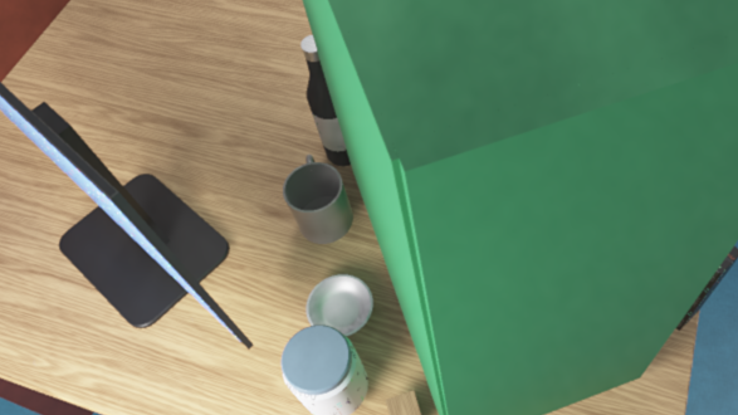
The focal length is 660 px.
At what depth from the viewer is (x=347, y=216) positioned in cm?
94.5

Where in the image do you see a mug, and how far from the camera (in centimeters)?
(314,195), 99.1 centimeters

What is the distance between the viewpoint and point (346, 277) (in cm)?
90.6

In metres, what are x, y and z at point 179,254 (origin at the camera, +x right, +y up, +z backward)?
(-0.270, -0.068, -0.976)

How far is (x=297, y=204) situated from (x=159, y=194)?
0.737 ft

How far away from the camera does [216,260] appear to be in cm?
96.1

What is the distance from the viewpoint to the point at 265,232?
0.986 metres

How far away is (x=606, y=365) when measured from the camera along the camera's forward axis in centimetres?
68.3

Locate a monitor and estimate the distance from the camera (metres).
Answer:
(96, 230), 1.018 metres

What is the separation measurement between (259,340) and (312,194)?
22.3 cm

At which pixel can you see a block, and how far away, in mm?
[404, 413], 784 mm

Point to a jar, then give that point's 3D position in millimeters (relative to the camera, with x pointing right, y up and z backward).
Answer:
[324, 371], at (-48, -182, -740)

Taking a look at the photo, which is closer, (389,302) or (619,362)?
(619,362)

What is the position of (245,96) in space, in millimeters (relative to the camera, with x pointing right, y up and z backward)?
(-204, 186, -1130)

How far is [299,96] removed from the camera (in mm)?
1114

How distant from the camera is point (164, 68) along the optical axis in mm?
1189

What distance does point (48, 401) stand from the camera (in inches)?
60.40

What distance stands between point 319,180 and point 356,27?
0.636m

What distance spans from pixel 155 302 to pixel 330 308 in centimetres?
24.3
